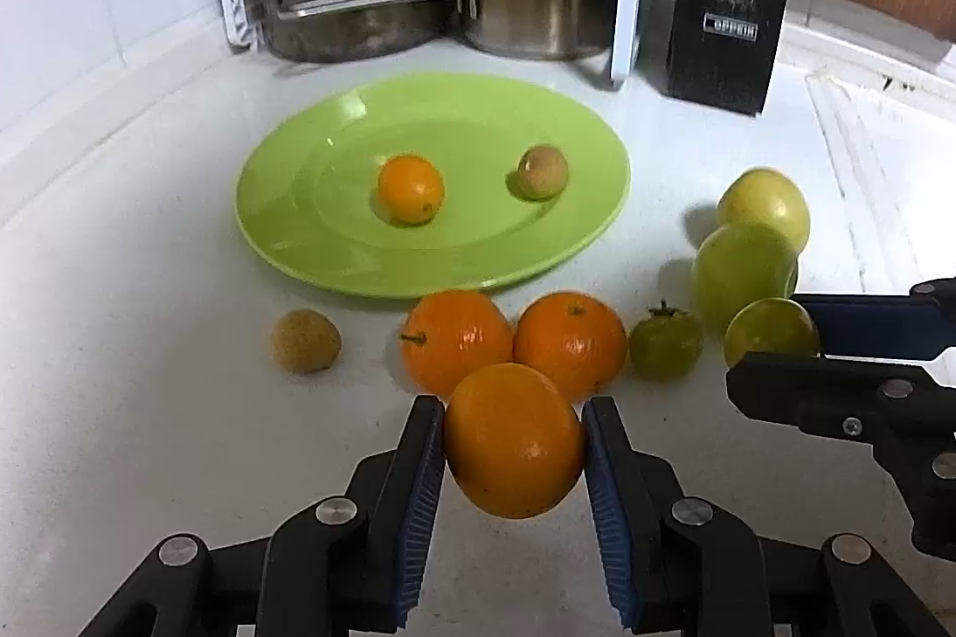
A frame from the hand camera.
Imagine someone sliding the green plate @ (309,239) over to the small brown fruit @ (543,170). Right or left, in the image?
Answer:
right
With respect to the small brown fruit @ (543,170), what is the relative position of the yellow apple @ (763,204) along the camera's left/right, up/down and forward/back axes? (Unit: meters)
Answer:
right 0.102, down 0.021 and back 0.041
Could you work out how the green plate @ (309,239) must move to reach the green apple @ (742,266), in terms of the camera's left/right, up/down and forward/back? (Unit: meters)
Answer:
right 0.190, down 0.013 and back 0.047
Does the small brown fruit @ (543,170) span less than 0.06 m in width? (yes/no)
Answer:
yes
